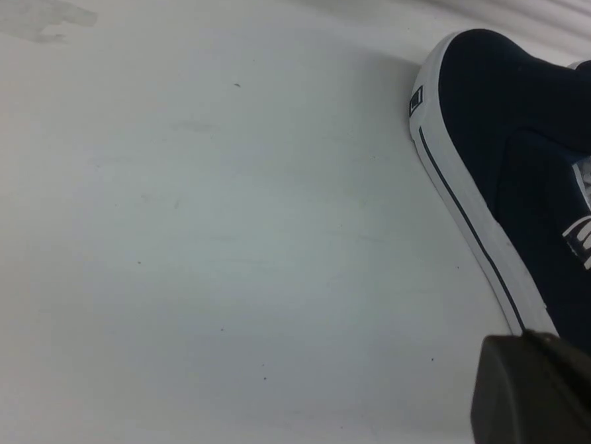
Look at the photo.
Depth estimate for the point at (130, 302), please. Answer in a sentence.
Measured from the camera, the point at (130, 302) is 218 mm away.
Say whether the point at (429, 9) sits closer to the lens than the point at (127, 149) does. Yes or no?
No
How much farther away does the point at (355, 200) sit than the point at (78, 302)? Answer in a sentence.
The additional distance from the camera to the point at (355, 200), beyond the point at (78, 302), is 90 mm.
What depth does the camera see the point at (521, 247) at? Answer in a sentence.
In camera coordinates, the point at (521, 247) has a depth of 270 mm.
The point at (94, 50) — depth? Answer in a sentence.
Relative to the camera, the point at (94, 50) sits at a depth of 316 mm.
